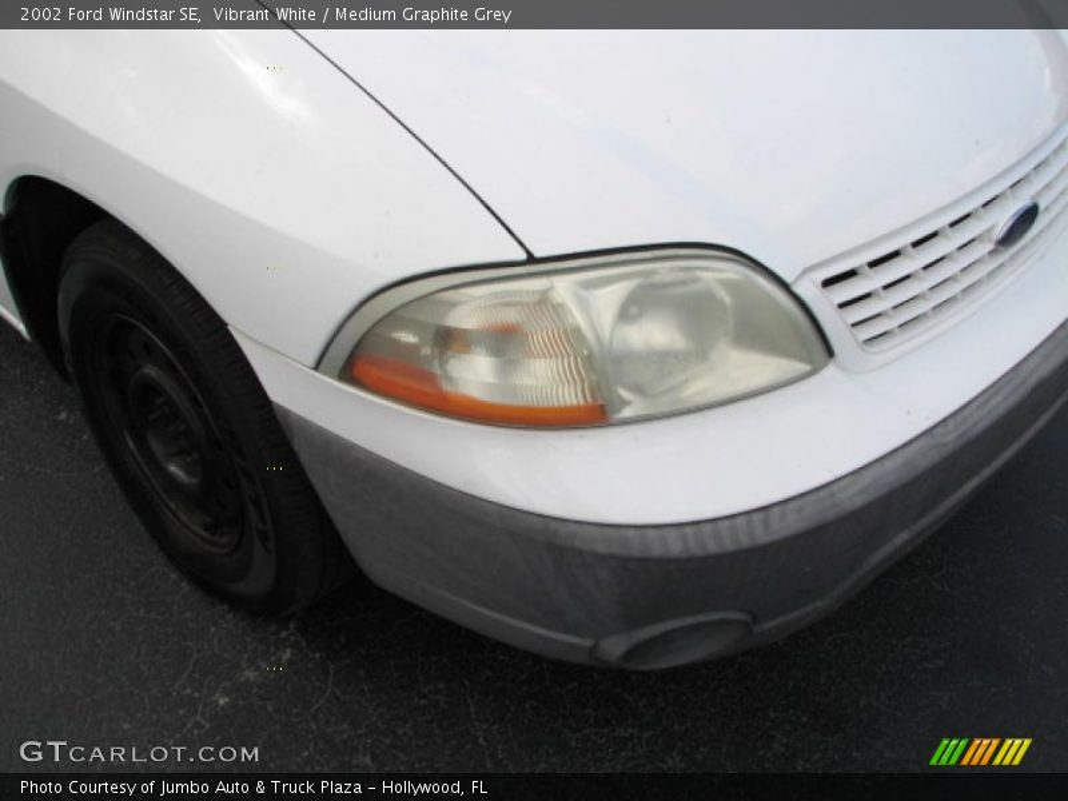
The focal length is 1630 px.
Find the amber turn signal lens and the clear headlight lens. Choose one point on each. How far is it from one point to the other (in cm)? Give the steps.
Amber turn signal lens: pixel (462, 403), depth ≈ 182.1 cm
Clear headlight lens: pixel (581, 339), depth ≈ 181.4 cm
Offset across the image ≈ 15.0 cm
Depth offset = 182.1 − 181.4 = 0.7 cm
Straight-line distance = √(offset across the image² + depth offset²) = √(15.0² + 0.7²) = 15.0 cm
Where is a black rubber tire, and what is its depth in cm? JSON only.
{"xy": [204, 423], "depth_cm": 213.3}
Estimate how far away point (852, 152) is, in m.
1.894
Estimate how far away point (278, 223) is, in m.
1.821
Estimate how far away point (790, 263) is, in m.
1.850
